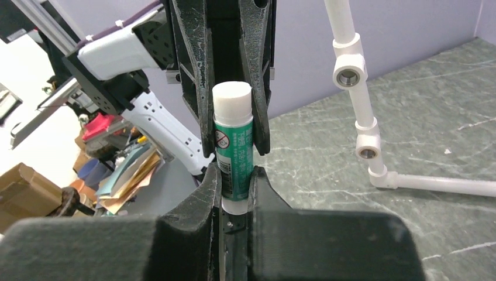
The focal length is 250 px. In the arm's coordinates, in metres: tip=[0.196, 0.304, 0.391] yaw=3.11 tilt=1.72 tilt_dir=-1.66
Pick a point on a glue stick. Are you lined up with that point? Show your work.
Glue stick: at (231, 93)
Where the gripper would land, going straight down: (242, 171)
Error right in the image ≈ 0.020 m (measured in the arm's xy plane; from this camera angle, the point appears left of the landing spot)
Error up in the image ≈ -0.005 m (measured in the arm's xy plane; from this camera angle, the point appears above the landing spot)
Image right, in the arm's axes = (cos(yaw), sin(yaw)) = (cos(3.11), sin(3.11)) = (-1.000, 0.032)
Image up, in the arm's axes = (-sin(yaw), cos(yaw)) = (-0.032, -1.000)
Move = error right · image right + error up · image up = 0.020 · (-1.000, 0.032) + (-0.005) · (-0.032, -1.000) = (-0.020, 0.006) m
New position = tip + move = (0.196, 0.304) + (-0.020, 0.006) = (0.176, 0.310) m
Length of the move = √((-0.020)² + 0.006²) = 0.021 m
Lined up (within 0.02 m)? 0.021 ≥ 0.02, so no
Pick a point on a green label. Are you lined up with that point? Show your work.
Green label: at (233, 137)
Where the gripper would land, going straight down: (242, 171)
Error right in the image ≈ 0.012 m (measured in the arm's xy plane; from this camera angle, the point appears left of the landing spot)
Error up in the image ≈ -0.013 m (measured in the arm's xy plane; from this camera angle, the point appears above the landing spot)
Image right, in the arm's axes = (cos(yaw), sin(yaw)) = (cos(3.11), sin(3.11)) = (-1.000, 0.032)
Image up, in the arm's axes = (-sin(yaw), cos(yaw)) = (-0.032, -1.000)
Move = error right · image right + error up · image up = 0.012 · (-1.000, 0.032) + (-0.013) · (-0.032, -1.000) = (-0.012, 0.013) m
New position = tip + move = (0.196, 0.304) + (-0.012, 0.013) = (0.184, 0.317) m
Length of the move = √((-0.012)² + 0.013²) = 0.018 m
Lined up (within 0.02 m)? 0.018 < 0.02, so yes
